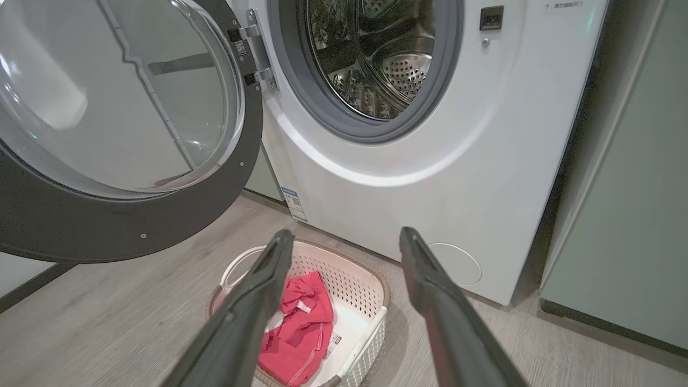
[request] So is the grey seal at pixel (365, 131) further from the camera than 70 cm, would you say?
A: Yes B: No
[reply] B
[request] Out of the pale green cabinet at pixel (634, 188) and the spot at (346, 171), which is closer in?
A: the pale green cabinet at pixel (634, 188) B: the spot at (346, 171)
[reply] A
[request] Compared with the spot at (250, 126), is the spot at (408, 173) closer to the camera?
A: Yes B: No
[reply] A
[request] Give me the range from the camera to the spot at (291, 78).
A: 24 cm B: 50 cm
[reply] B
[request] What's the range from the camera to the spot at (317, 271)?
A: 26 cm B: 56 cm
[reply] B
